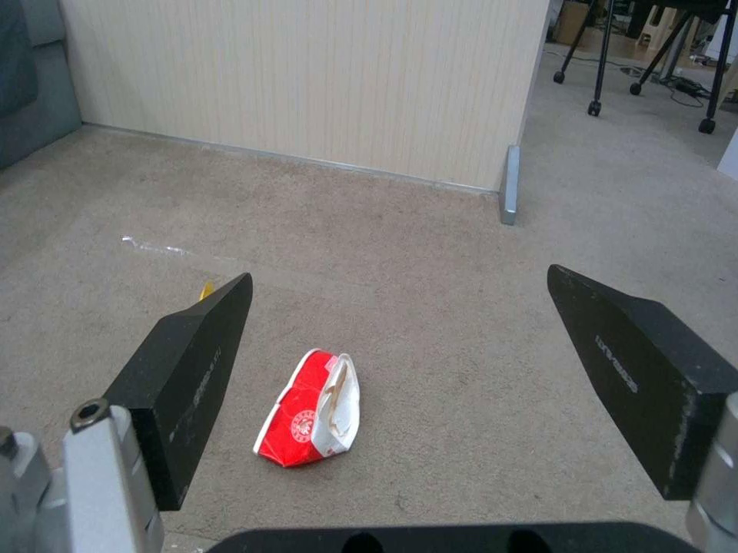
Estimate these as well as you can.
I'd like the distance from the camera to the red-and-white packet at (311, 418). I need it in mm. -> About 490 mm.
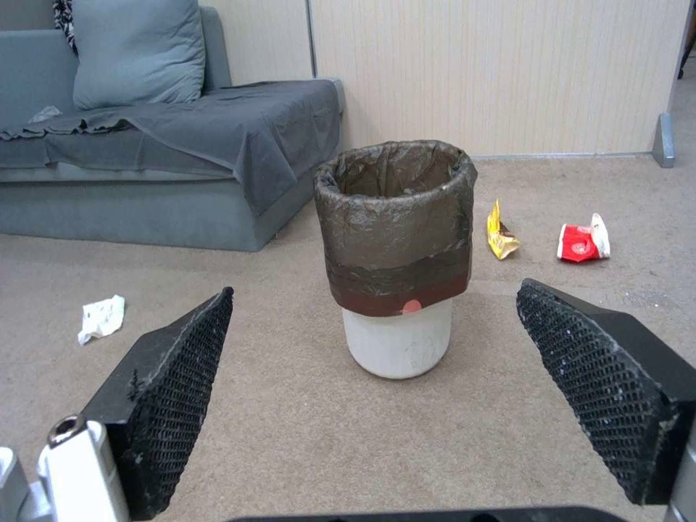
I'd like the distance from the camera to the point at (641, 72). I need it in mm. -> About 1157 mm.
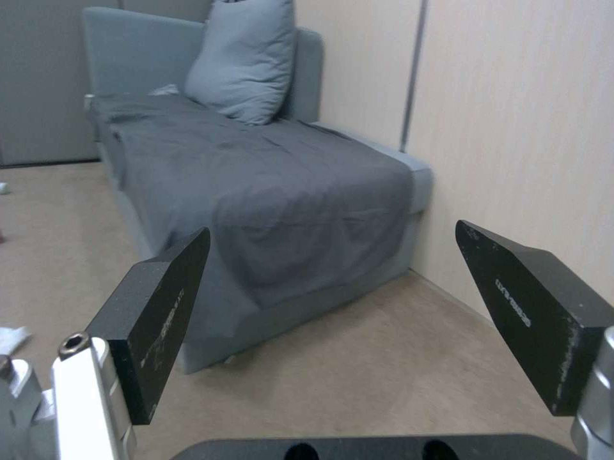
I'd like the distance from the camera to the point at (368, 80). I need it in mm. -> About 1031 mm.
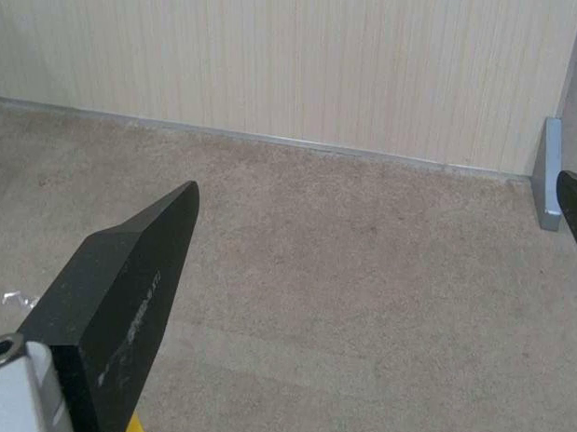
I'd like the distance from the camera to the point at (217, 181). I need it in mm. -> About 871 mm.
